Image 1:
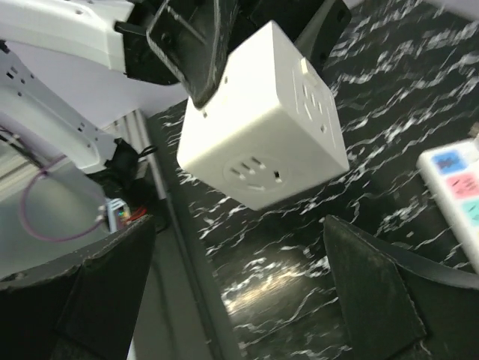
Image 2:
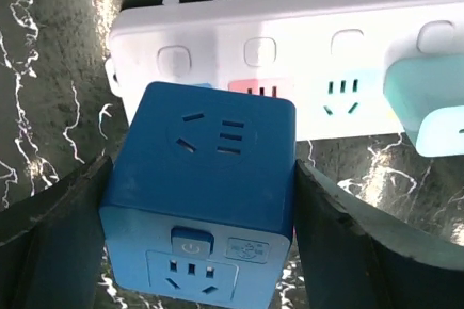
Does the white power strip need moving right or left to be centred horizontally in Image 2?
left

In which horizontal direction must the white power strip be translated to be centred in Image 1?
left

